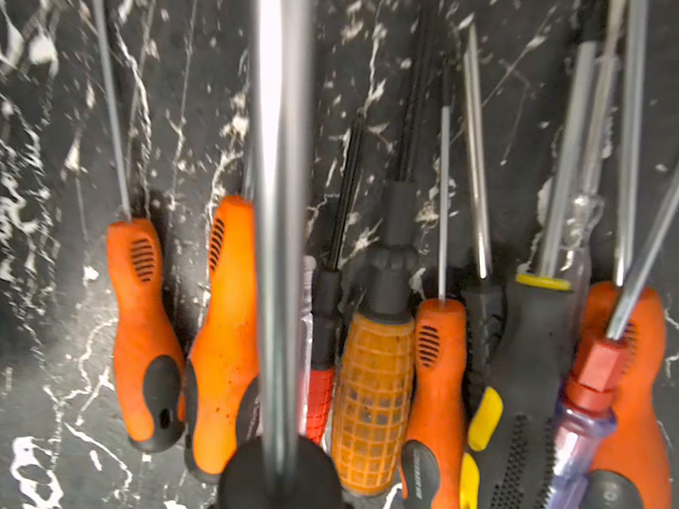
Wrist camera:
<question>Pixel 176,57 or pixel 522,262: which one is nearer the camera?</question>
<answer>Pixel 176,57, I think.</answer>
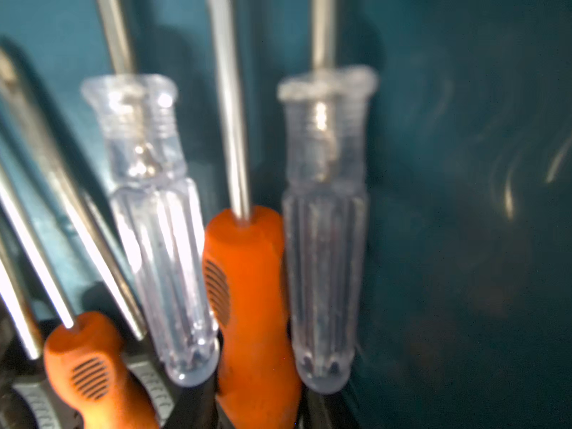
<question>Pixel 523,30 or pixel 56,307: which one is nearer the camera?</question>
<answer>Pixel 523,30, I think.</answer>
